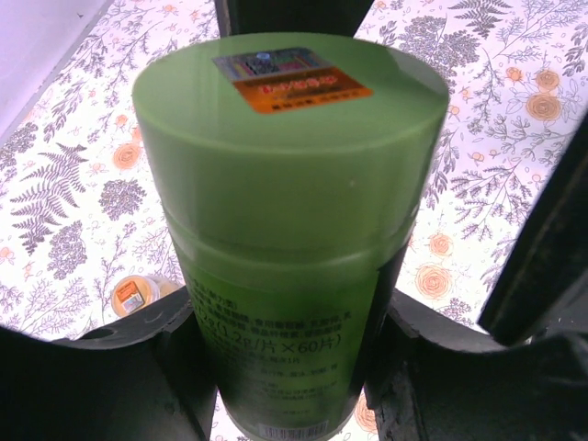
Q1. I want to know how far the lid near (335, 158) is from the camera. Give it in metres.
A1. The lid near (335, 158) sits about 0.042 metres away.

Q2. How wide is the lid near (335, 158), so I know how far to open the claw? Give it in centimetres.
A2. Maybe 3.9 centimetres.

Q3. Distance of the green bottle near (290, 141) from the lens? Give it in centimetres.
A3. 4.2 centimetres or so.

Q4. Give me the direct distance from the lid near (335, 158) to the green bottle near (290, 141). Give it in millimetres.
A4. They're about 6 millimetres apart.

